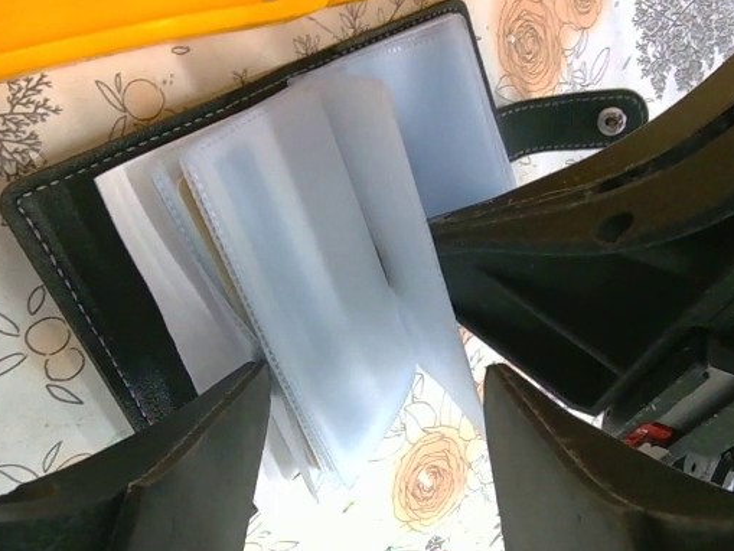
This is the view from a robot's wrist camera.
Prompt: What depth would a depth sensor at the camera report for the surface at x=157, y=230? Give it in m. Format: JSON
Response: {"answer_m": 0.135}

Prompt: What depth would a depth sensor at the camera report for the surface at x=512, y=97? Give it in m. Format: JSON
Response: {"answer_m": 0.239}

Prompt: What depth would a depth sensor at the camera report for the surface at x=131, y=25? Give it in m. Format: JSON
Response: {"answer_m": 0.119}

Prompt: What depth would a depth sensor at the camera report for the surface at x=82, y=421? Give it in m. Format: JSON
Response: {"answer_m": 0.154}

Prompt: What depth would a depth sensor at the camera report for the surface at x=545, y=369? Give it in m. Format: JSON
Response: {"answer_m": 0.179}

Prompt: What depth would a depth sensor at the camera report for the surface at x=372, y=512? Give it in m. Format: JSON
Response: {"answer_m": 0.219}

